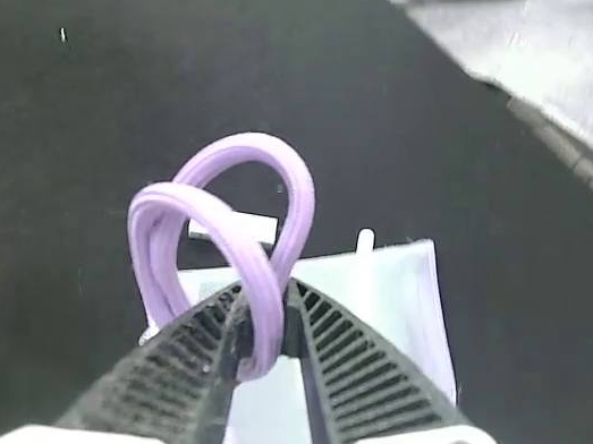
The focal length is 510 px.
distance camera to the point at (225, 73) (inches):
16.1
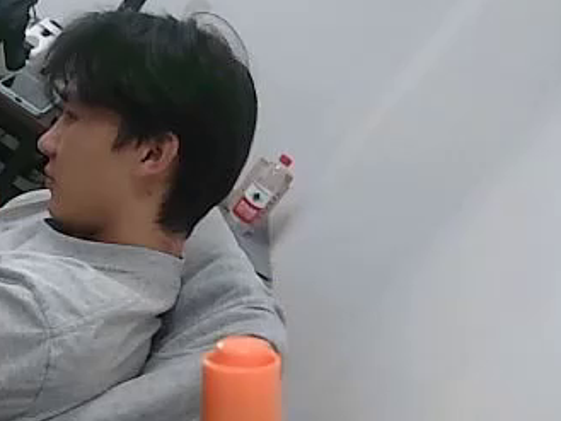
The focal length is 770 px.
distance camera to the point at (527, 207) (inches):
50.1
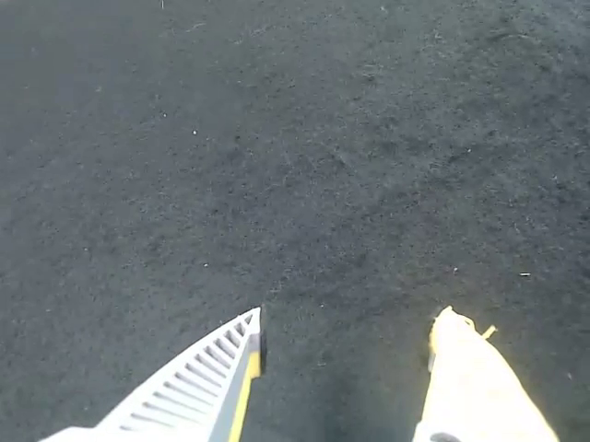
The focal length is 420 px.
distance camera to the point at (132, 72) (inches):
8.4
